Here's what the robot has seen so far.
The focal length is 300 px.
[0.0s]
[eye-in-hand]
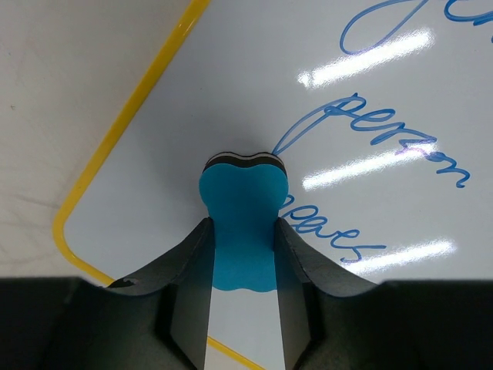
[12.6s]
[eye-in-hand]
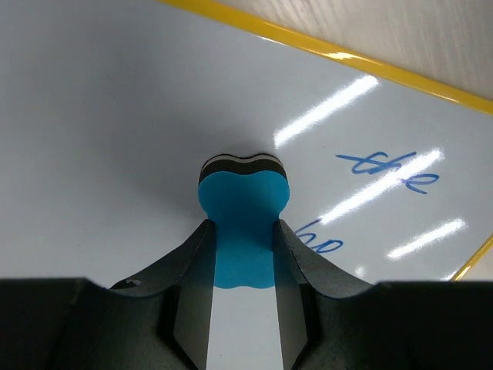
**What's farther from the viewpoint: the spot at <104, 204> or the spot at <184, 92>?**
The spot at <104, 204>

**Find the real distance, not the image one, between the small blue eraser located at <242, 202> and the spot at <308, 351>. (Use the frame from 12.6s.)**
Approx. 8 cm

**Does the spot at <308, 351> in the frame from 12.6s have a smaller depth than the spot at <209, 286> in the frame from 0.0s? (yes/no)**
Yes

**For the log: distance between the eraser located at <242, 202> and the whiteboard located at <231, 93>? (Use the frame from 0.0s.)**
Approx. 5 cm

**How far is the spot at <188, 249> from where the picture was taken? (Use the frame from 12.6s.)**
Approx. 10 cm

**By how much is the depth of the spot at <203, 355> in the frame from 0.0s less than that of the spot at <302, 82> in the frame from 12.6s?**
2 cm

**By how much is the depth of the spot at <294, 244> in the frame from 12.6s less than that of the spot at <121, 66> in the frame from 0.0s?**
3 cm

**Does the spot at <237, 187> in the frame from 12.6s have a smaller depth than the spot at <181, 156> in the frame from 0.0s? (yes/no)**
Yes

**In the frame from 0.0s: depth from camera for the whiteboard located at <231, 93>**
Approx. 14 cm

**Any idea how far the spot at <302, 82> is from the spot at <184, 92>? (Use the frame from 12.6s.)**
Approx. 5 cm

